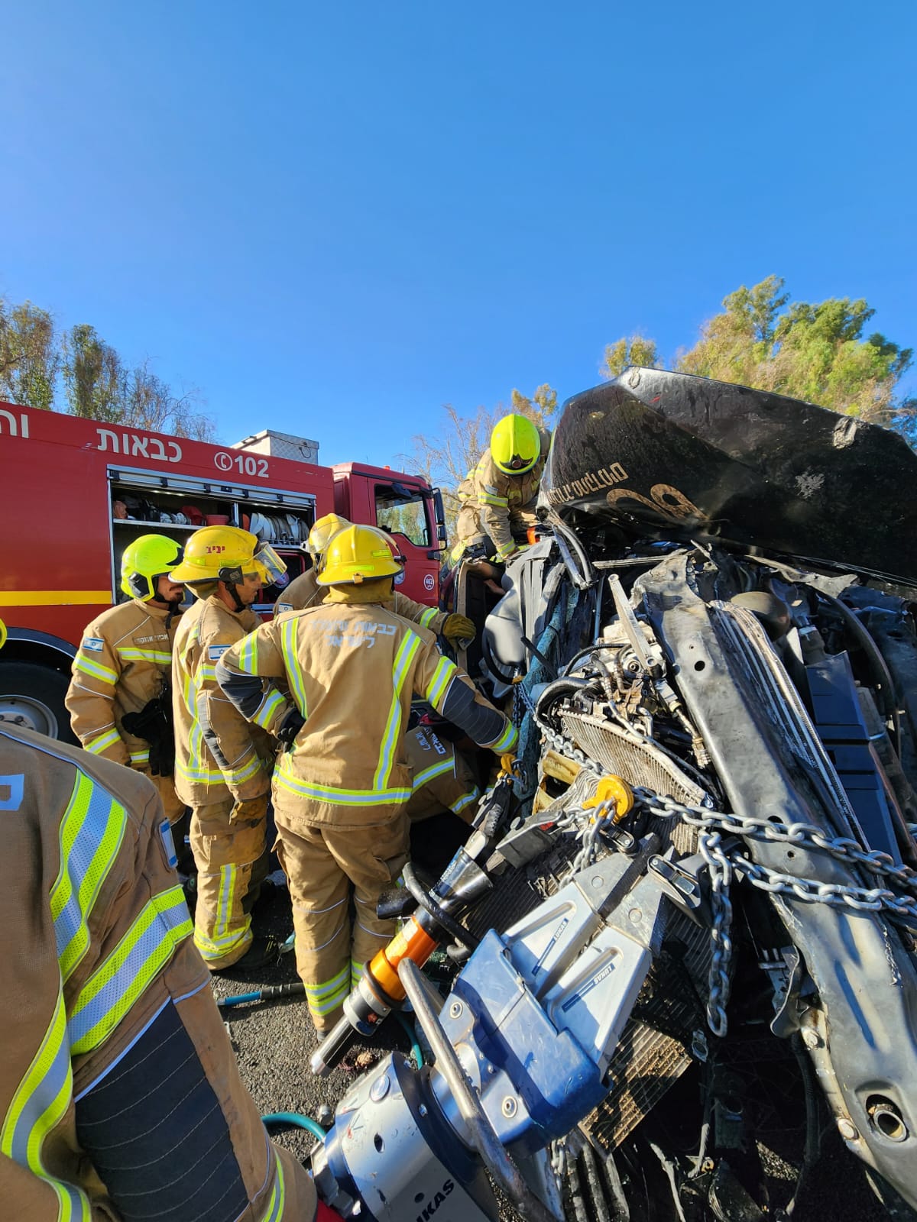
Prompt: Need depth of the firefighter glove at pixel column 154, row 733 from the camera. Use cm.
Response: 243.1 cm.

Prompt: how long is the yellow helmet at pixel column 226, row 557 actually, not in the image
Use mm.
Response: 357 mm.

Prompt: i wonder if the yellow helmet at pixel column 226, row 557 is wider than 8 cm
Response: Yep.

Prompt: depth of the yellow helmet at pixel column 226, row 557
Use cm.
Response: 232.6 cm.

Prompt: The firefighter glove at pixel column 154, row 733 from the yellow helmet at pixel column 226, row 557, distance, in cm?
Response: 73.9 cm.

